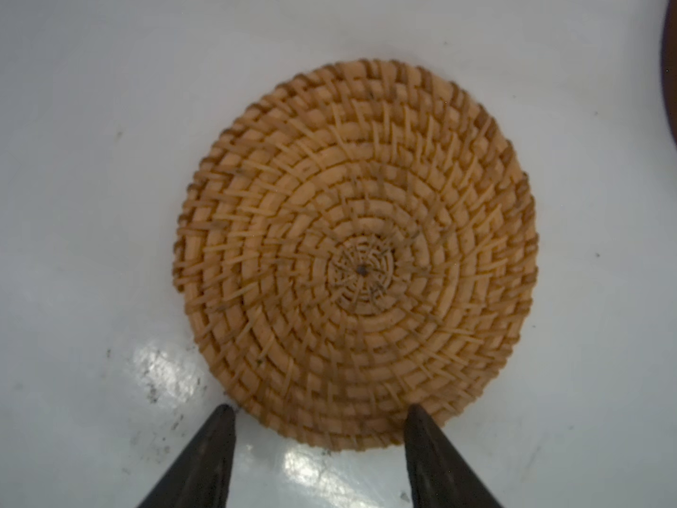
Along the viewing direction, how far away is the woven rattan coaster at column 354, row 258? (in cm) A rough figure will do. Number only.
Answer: 9
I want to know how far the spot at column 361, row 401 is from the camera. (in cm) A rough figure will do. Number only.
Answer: 10
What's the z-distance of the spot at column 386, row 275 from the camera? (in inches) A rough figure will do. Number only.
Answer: 4
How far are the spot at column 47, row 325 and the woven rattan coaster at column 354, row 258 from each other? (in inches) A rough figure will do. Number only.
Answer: 4
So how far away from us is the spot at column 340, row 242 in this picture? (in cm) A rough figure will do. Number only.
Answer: 9
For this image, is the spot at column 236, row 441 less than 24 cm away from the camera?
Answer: Yes.
